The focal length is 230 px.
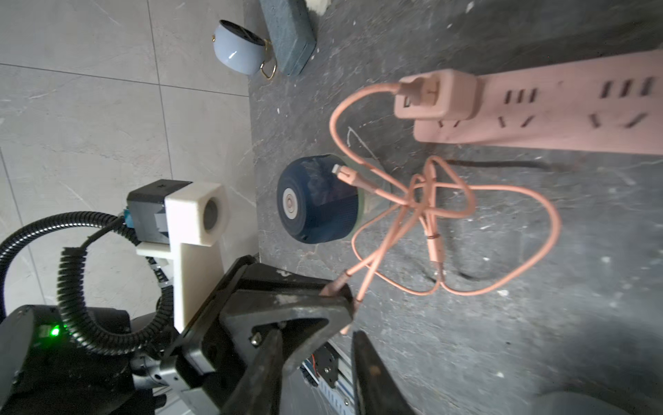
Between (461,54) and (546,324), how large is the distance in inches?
8.36

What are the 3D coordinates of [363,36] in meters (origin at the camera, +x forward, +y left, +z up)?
(0.274, -0.052, 0.190)

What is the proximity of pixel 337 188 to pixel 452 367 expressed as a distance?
212mm

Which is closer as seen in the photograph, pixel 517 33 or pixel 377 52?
pixel 517 33

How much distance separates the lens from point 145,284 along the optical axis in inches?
22.44

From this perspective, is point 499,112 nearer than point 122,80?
Yes

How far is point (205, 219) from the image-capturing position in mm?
140

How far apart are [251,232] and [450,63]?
628mm

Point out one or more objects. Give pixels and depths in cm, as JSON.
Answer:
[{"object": "navy grinder", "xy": [318, 199], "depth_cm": 21.3}]

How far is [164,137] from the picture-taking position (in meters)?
0.543

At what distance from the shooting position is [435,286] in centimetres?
24.0

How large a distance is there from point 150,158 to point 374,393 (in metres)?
0.640

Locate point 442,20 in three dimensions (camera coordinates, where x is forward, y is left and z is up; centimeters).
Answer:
(20.6, -11.0, 15.5)

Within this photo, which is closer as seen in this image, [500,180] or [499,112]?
[499,112]

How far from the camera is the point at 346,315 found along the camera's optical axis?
0.145 metres

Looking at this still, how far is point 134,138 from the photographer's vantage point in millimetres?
511

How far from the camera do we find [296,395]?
54.8cm

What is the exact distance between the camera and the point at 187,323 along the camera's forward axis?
152 millimetres
